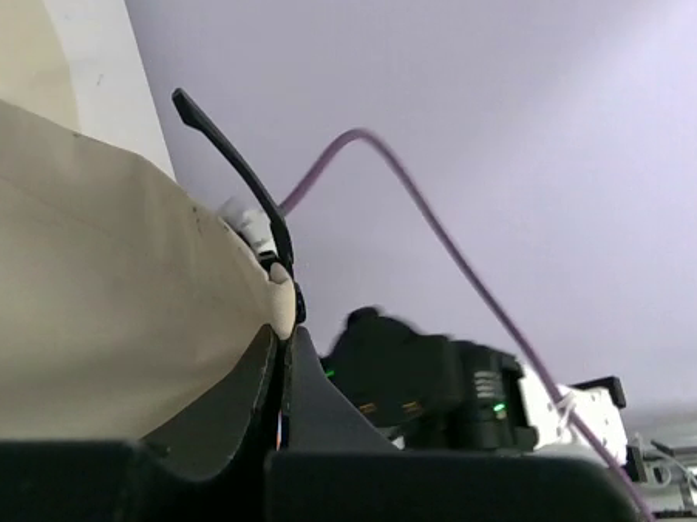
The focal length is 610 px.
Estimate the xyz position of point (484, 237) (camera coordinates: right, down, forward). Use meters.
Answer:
(0.174, -0.031, 0.794)

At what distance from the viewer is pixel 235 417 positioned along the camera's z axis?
0.285 feet

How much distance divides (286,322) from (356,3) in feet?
2.019

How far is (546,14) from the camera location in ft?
2.214

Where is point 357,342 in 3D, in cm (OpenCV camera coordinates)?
(0.4, 4.1, 30.7)

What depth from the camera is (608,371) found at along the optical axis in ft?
2.889

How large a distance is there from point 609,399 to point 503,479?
542 millimetres

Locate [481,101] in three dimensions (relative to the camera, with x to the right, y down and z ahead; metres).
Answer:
(0.154, -0.187, 0.717)

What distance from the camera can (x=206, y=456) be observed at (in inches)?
2.80

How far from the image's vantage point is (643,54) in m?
0.691

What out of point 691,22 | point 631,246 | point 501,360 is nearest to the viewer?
point 501,360

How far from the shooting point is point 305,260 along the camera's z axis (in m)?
0.814

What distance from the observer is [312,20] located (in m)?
0.686

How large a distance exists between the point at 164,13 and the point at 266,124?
0.564 ft

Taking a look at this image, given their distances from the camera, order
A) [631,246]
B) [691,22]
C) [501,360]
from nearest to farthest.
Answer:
[501,360], [691,22], [631,246]

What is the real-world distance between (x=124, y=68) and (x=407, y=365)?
0.491m

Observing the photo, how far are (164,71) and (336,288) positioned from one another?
35.4 cm

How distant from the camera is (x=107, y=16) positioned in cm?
60.8

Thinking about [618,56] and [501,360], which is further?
[618,56]

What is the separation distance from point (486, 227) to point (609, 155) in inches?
6.59

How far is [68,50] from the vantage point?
1.710 ft

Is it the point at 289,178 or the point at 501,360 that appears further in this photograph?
the point at 289,178

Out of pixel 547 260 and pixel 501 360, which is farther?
pixel 547 260
